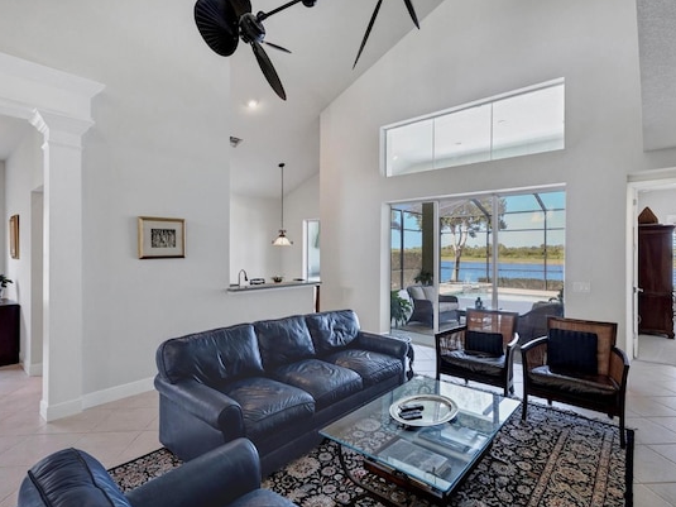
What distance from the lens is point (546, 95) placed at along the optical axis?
4.82m

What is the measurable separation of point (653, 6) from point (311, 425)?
3149 millimetres

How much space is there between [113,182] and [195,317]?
1718 mm

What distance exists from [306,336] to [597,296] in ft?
11.6

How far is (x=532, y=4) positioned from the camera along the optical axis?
4762 mm

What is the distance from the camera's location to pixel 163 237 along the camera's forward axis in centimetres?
398

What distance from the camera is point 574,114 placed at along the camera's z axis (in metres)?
4.50

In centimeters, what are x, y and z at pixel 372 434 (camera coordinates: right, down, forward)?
(20, 109, 220)

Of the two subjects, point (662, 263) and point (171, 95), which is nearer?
point (171, 95)

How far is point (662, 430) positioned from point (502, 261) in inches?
102

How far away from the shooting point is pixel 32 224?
420cm

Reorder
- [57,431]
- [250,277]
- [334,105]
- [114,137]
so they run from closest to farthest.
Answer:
[57,431] → [114,137] → [334,105] → [250,277]

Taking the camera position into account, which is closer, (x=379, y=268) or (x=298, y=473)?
(x=298, y=473)

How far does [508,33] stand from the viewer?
495cm

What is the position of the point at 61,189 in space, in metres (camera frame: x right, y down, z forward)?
(-2.50, -0.58, 3.22)

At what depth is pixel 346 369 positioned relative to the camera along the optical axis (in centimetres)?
315

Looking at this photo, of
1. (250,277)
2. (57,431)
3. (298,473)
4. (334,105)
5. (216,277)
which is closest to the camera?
(298,473)

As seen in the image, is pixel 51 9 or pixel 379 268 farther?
pixel 379 268

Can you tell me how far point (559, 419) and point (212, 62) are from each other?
5.26 metres

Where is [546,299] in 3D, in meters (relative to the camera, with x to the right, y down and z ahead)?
(2.78, 0.61, 4.92)

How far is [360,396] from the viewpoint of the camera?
3.08 meters

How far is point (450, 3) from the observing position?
17.8 feet

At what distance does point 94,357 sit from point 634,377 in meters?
5.86
